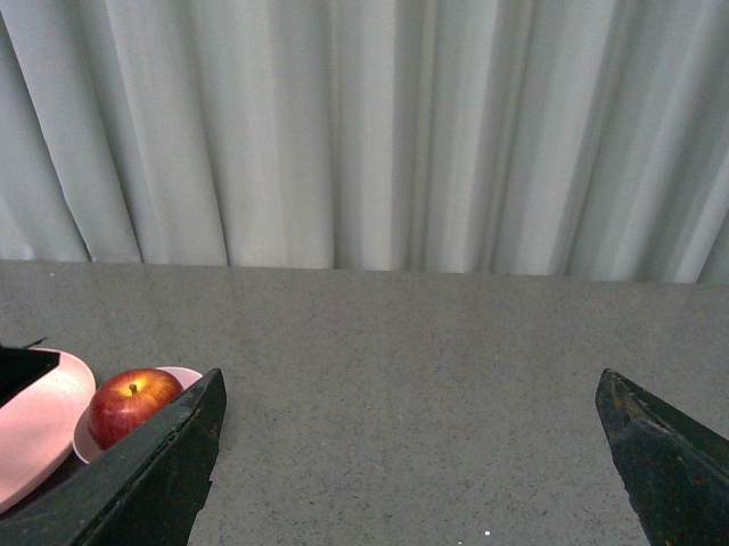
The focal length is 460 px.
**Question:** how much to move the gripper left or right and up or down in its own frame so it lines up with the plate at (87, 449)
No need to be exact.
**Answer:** Shift 10in to the left and 10in down.

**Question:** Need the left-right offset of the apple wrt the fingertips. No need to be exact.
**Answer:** 8in to the left, roughly.

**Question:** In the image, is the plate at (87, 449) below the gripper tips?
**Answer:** Yes.

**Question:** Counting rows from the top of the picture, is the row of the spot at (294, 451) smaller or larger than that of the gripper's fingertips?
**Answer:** The row number is larger for the spot at (294, 451).

